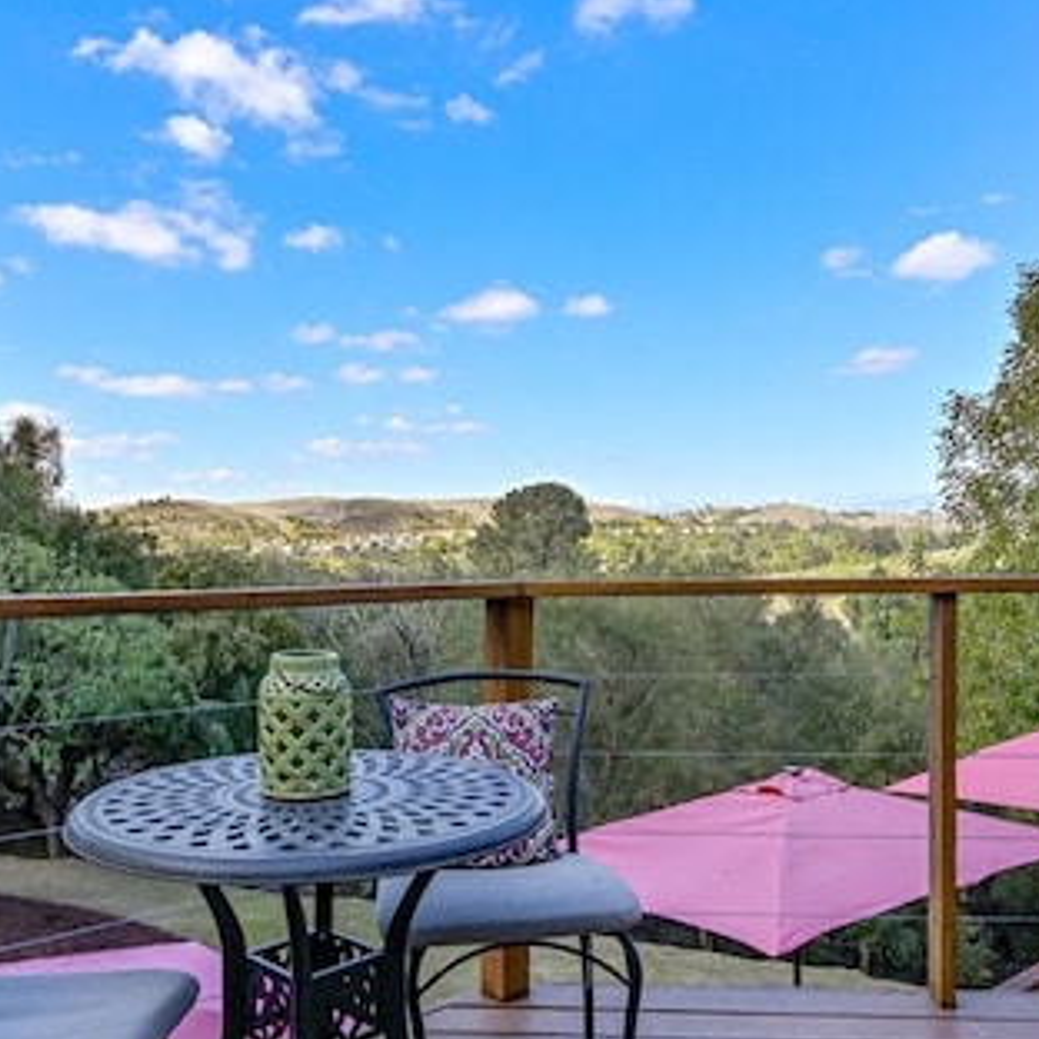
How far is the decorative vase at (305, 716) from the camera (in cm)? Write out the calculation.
Edges: (304, 649), (306, 801)
Real span ≈ 22.9 cm
Apparent span = √((306 - 304)² + (801 - 649)²) = 152 px
Focal length ≈ 1070 px
Depth = focal length · real span / apparent span = 1070 · 22.9 / 152 = 161.2 cm
